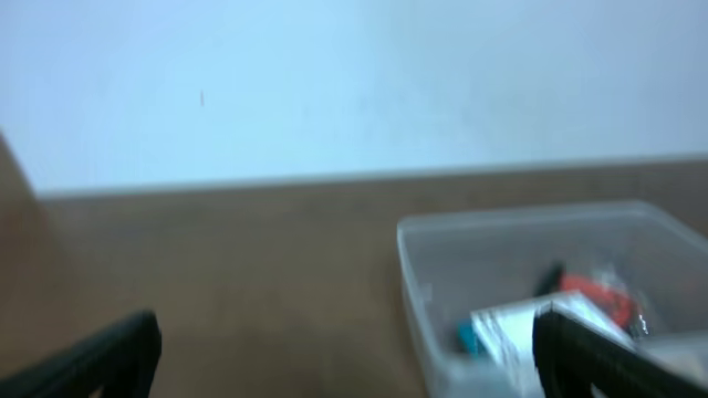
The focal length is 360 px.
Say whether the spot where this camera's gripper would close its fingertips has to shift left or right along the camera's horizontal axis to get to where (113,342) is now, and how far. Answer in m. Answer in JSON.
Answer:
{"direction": "left", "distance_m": 0.049}

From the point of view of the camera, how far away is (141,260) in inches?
20.56

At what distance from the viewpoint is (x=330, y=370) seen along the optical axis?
0.367 metres

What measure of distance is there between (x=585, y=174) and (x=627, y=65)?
0.694 ft

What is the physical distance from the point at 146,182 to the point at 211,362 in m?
0.425

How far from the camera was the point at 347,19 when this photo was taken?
1.805 ft

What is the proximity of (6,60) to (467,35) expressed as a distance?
716 millimetres

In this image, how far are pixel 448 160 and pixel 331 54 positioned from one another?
30.0cm

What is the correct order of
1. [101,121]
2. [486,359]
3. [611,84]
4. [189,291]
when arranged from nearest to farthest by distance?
[486,359], [189,291], [101,121], [611,84]

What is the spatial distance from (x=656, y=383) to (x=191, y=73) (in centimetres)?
64.9

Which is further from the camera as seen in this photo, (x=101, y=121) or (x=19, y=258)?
(x=101, y=121)

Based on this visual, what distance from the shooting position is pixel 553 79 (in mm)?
641

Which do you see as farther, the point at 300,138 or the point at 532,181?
the point at 532,181

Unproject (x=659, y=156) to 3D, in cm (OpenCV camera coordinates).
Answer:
(64.6, -9.2, 75.8)

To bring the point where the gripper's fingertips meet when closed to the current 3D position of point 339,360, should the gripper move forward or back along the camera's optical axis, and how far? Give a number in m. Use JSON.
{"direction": "forward", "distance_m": 0.282}

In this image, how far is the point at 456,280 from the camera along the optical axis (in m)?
0.460

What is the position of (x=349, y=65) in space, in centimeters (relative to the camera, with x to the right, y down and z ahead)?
(-1.3, -21.9, 58.8)

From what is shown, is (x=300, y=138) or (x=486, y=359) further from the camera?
(x=300, y=138)

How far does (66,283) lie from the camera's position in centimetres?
48.1

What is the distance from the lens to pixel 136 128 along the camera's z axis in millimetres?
612

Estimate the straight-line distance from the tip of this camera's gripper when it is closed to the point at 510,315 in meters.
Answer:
0.294

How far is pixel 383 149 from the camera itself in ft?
2.222

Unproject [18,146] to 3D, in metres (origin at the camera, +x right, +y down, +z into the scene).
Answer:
(-0.578, -0.091, 0.607)

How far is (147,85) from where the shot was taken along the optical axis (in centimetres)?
58.0

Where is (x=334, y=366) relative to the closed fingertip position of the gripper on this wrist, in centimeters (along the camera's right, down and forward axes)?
(-2.2, 14.0, 27.7)

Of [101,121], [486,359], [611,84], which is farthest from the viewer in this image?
[611,84]

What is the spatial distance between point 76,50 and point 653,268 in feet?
2.759
